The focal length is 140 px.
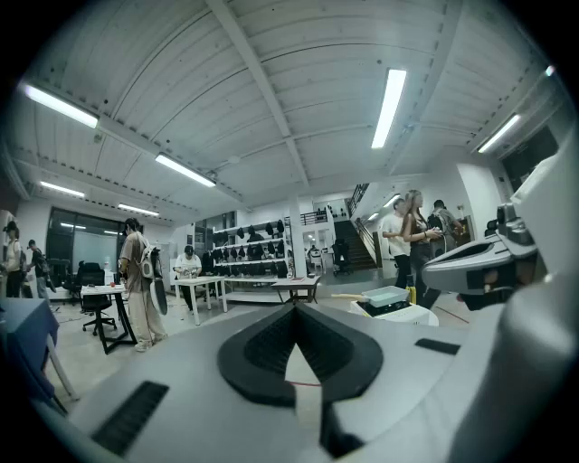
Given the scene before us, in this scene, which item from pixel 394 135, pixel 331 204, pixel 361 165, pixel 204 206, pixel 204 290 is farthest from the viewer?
pixel 331 204

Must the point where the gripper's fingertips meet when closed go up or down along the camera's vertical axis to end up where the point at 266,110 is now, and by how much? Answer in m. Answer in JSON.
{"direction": "up", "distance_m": 1.612}

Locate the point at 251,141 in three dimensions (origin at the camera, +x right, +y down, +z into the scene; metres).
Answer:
(-0.623, -1.445, 1.867)

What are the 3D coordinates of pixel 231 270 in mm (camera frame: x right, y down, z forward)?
(-1335, 843, 2869)

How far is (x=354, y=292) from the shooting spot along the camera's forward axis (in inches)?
107.30

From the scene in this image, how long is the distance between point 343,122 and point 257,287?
3.97 metres

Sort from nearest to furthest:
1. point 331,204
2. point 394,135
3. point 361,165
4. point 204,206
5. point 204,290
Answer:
point 394,135 → point 361,165 → point 204,290 → point 204,206 → point 331,204

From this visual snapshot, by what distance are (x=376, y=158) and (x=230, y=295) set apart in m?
4.67

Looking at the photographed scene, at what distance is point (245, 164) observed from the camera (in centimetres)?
239.4

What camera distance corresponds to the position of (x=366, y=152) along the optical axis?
2.25 meters

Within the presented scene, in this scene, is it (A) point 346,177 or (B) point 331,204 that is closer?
(A) point 346,177

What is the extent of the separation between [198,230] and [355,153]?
20.696 ft

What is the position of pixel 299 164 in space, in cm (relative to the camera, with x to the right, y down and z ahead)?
(16.6, -125.9, 232.2)

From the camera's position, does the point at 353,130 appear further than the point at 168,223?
No

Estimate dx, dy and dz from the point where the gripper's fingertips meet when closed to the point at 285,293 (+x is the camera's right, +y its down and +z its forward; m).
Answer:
(-0.119, 1.196, 2.590)

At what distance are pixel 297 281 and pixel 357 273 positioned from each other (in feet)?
8.90

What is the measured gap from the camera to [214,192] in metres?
3.20

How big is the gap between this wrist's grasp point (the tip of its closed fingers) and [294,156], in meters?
2.41

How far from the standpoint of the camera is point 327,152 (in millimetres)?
2282

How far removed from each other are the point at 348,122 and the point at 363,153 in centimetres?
90.5

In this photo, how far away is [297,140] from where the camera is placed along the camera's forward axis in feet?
6.45

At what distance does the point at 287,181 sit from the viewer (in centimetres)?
319.8

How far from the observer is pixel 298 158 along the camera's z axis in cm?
218.1

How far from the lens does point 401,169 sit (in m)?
2.60

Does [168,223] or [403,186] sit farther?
[168,223]

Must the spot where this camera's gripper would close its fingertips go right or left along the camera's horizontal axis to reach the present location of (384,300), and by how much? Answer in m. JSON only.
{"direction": "right", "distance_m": 0.423}

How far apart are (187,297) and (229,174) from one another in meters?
2.74
